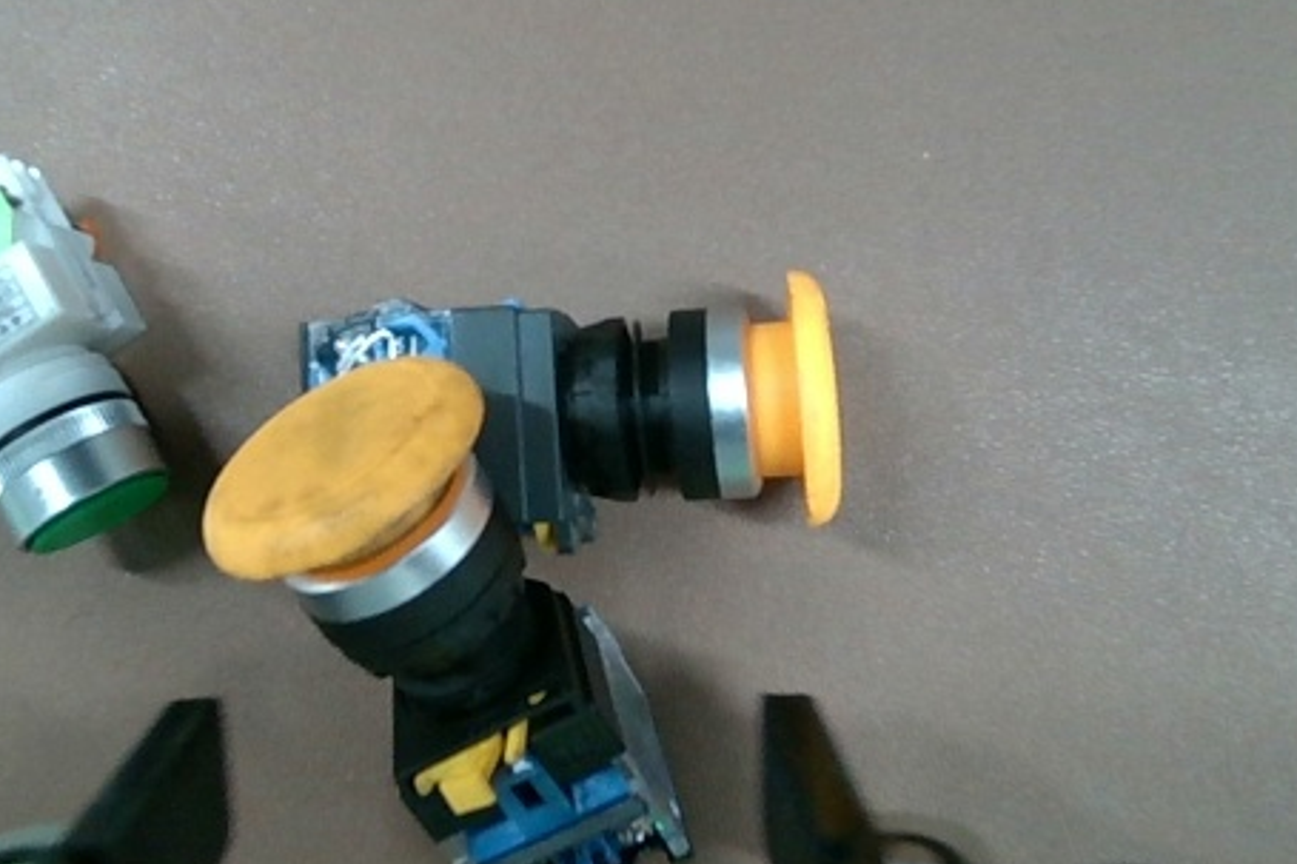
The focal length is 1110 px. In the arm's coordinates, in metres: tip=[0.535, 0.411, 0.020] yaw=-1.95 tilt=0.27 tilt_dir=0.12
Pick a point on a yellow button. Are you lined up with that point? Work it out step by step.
Yellow button: at (460, 643)
Where the gripper would land: (492, 734)
Gap right in the image ~ 0.002 m
Gap up in the image ~ 0.018 m
Image right, in the arm's axes = (cos(yaw), sin(yaw)) = (cos(-1.95), sin(-1.95)) = (-0.370, -0.929)
Image up, in the arm's axes = (-sin(yaw), cos(yaw)) = (0.929, -0.370)
Move = gap right * image right + gap up * image up = 0.002 * (-0.370, -0.929) + 0.018 * (0.929, -0.370) = (0.016, -0.009) m
New position = tip + move = (0.535, 0.411) + (0.016, -0.009) = (0.551, 0.402) m
Length of the move = sqrt(0.016**2 + (-0.009)**2) = 0.018 m
Lined up (within 0.02 m)? 0.018 < 0.02, so yes
